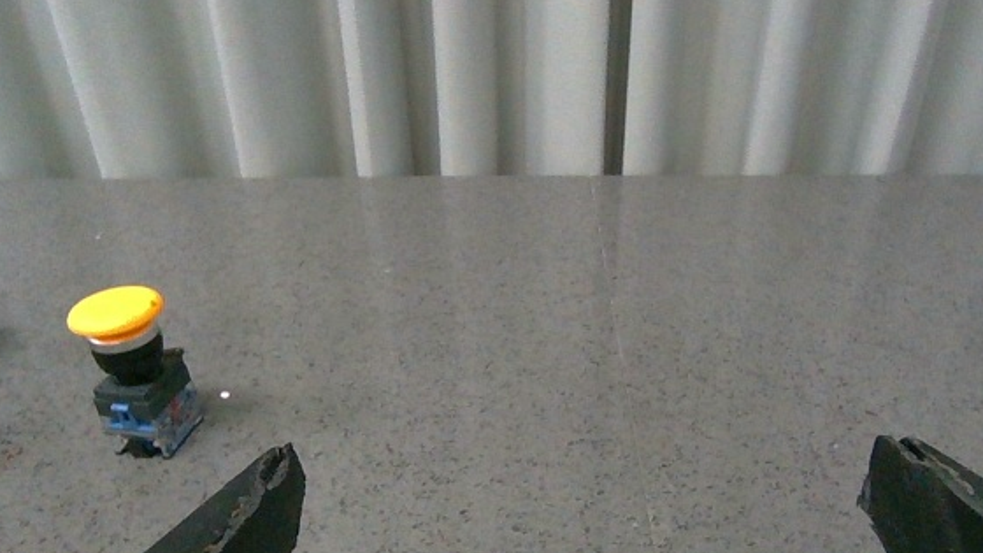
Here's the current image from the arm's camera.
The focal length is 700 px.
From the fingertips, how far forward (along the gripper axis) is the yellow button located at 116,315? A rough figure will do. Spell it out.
One hundred eighty-one millimetres.
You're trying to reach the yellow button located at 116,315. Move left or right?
Left.
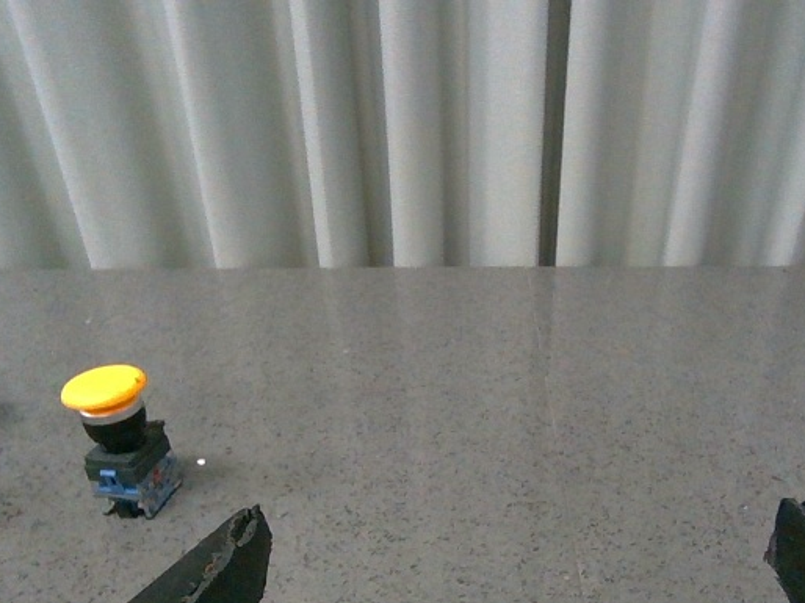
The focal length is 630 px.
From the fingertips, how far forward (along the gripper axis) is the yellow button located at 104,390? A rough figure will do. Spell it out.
One hundred eighty-two millimetres.
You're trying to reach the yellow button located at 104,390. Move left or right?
Left.
